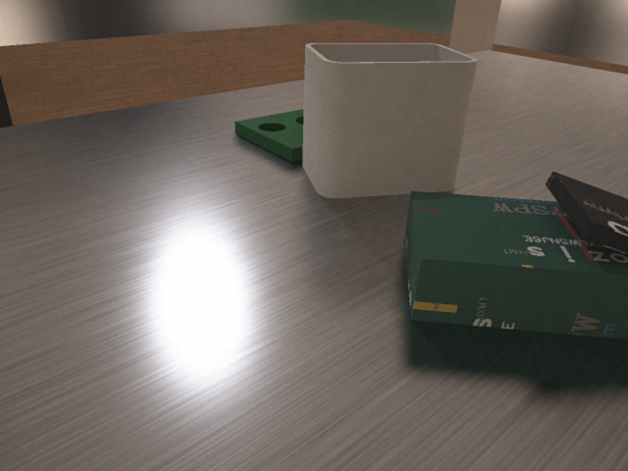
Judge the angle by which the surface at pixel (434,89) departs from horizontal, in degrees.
90
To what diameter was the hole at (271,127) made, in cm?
2.2
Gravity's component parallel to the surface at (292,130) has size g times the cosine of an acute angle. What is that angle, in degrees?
90
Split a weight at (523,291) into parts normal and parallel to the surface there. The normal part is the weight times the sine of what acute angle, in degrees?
0
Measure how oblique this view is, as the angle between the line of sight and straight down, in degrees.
61
